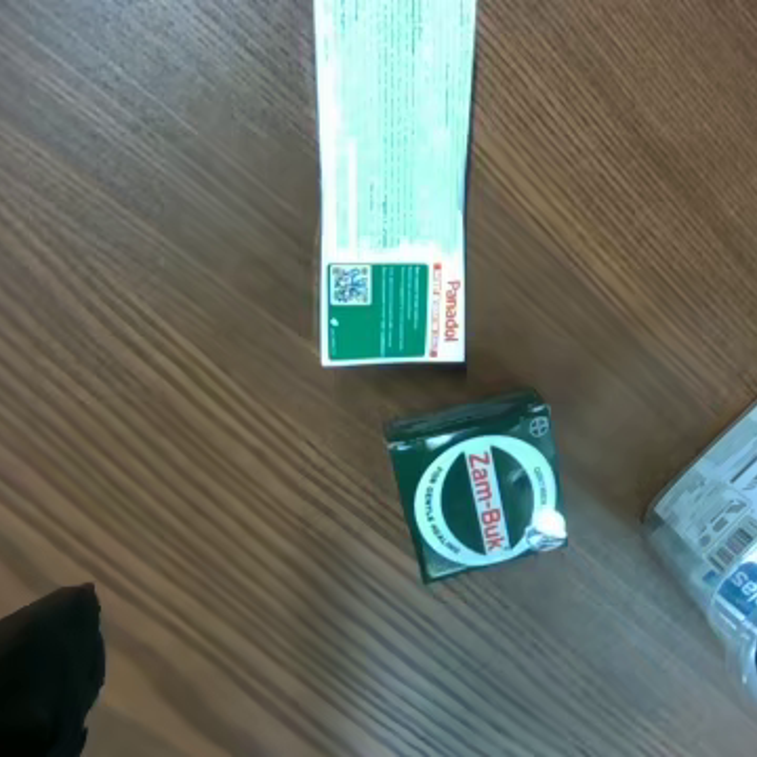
Q: To narrow the gap to the green-and-white box near x=394, y=43, which vertical direction should the gripper move in the picture?
A: up
Q: With fingertips that can travel 80 millimeters in a straight line, would the gripper fail to reach the small dark green Zam-Buk box near x=472, y=453? Yes or no?
A: yes
Q: Would you say the claw sits to the right of the green-and-white box near x=394, y=43? Yes or no?
A: yes
Q: Can you tell me whether moving the gripper 80 millimeters forward would bring its fingertips beyond the green-and-white box near x=394, y=43? Yes or no?
A: no
